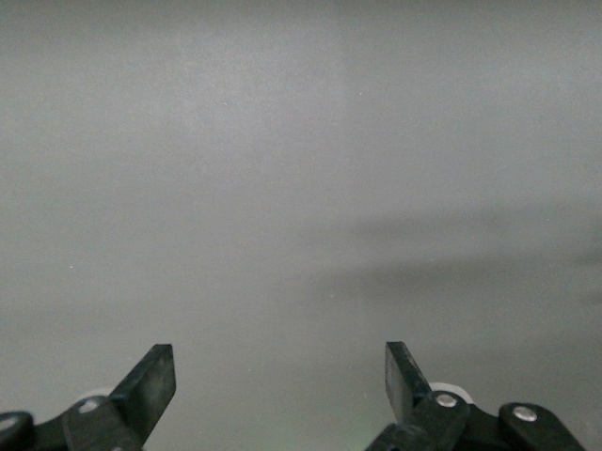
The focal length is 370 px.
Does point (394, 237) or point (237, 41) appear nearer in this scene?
point (237, 41)

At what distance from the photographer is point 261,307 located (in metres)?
0.559

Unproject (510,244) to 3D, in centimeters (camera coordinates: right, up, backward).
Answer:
(30.0, -2.2, -52.7)

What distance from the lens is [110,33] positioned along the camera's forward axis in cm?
47.5

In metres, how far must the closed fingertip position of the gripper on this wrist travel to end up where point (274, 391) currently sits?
0.476

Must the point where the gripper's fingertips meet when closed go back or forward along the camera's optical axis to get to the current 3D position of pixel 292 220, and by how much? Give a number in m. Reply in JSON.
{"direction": "forward", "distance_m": 0.362}

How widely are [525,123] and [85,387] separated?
786 mm

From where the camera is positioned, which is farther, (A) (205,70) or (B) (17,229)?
(B) (17,229)

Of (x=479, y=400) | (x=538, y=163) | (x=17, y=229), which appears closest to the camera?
(x=538, y=163)

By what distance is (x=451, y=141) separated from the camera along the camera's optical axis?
1.625 feet

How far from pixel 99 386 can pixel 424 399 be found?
65.2 cm

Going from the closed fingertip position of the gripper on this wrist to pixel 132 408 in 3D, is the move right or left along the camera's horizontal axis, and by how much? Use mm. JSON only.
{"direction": "left", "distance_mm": 45}

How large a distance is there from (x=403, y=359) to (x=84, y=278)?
22.28 inches

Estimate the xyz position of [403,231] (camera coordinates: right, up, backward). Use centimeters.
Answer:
(14.3, -0.3, -52.6)

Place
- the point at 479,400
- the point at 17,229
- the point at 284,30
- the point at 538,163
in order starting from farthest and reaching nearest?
the point at 479,400 > the point at 17,229 > the point at 538,163 > the point at 284,30

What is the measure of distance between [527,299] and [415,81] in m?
0.362

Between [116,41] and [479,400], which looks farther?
[479,400]

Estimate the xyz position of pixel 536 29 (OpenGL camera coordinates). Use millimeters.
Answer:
(297, 255, -461)

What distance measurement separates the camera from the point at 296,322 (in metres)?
0.564

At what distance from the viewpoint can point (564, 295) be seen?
1.779ft

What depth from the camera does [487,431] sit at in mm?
99

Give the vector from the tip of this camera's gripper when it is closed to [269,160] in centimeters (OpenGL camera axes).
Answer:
(-3.8, 15.9, -34.3)

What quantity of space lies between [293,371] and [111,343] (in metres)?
0.295

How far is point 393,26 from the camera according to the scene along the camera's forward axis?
46.4cm

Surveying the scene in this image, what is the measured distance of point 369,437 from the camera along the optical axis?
0.609 meters

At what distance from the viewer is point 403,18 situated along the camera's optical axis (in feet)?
1.515

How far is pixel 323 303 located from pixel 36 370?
0.487 metres
